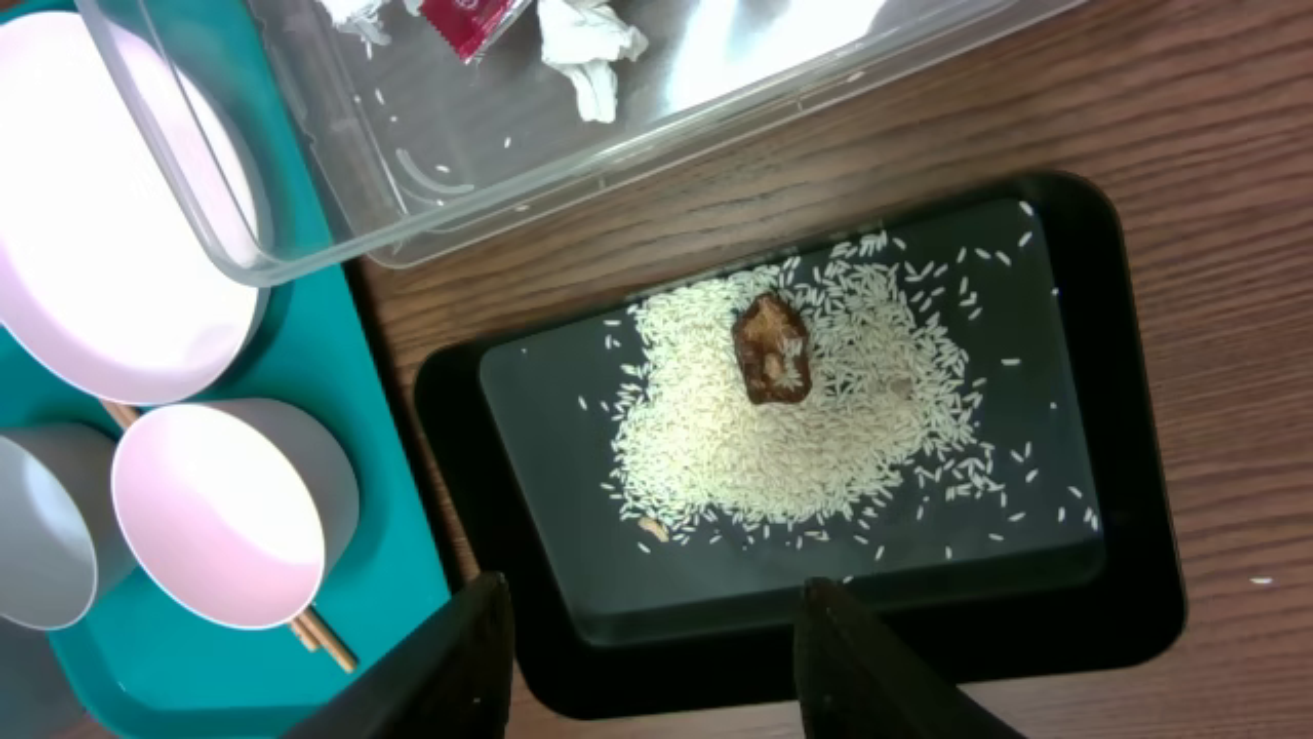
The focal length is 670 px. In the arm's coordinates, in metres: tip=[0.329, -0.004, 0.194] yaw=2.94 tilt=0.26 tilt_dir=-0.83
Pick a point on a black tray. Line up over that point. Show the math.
Black tray: at (653, 629)
Spot straight below the gripper: (747, 335)
Offset right in the image ≈ -0.041 m
Offset up in the image ≈ -0.158 m
Image right, in the arm's axes = (cos(yaw), sin(yaw)) = (cos(2.94), sin(2.94)) = (-0.980, 0.200)
Image up, in the arm's axes = (-sin(yaw), cos(yaw)) = (-0.200, -0.980)
Move = offset right × image right + offset up × image up = -0.041 × (-0.980, 0.200) + (-0.158) × (-0.200, -0.980) = (0.072, 0.147) m
New position = tip + move = (0.329, -0.004) + (0.072, 0.147) = (0.401, 0.143) m
Length of the move = √(0.072² + 0.147²) = 0.164 m
Lined up before moving (within 0.02 m)? 0.164 ≥ 0.02, so no
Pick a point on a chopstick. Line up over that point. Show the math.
Chopstick: at (316, 637)
Spot straight below the gripper: (747, 335)
Offset right in the image ≈ -0.242 m
Offset up in the image ≈ -0.199 m
Image right, in the arm's axes = (cos(yaw), sin(yaw)) = (cos(2.94), sin(2.94)) = (-0.980, 0.200)
Image up, in the arm's axes = (-sin(yaw), cos(yaw)) = (-0.200, -0.980)
Move = offset right × image right + offset up × image up = -0.242 × (-0.980, 0.200) + (-0.199) × (-0.200, -0.980) = (0.277, 0.147) m
New position = tip + move = (0.329, -0.004) + (0.277, 0.147) = (0.606, 0.143) m
Length of the move = √(0.277² + 0.147²) = 0.314 m
Lined up before moving (within 0.02 m)? 0.314 ≥ 0.02, so no
